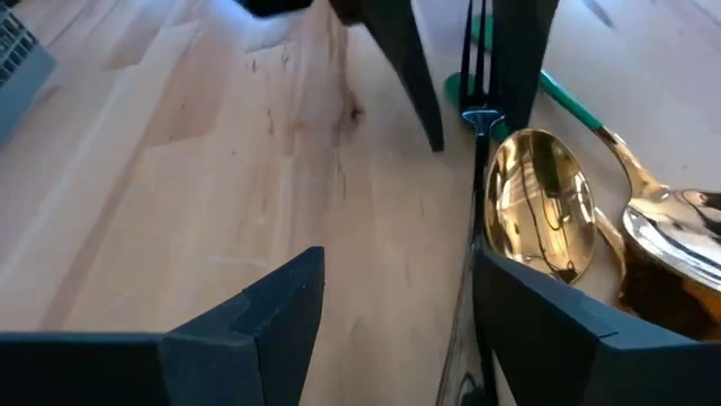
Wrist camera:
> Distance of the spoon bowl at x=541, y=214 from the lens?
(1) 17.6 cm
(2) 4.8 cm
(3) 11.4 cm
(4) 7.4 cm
(3) 11.4 cm
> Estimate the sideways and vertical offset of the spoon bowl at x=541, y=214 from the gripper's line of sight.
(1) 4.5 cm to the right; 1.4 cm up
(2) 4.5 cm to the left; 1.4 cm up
(1) 4.5 cm to the right; 1.4 cm up
